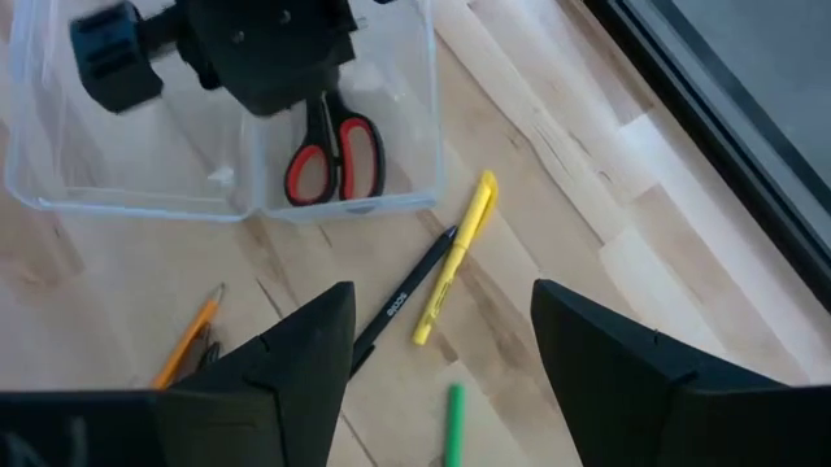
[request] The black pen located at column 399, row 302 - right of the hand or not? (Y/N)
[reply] N.
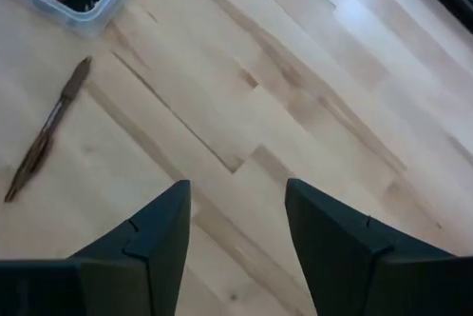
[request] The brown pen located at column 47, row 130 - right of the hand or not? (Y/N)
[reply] N.
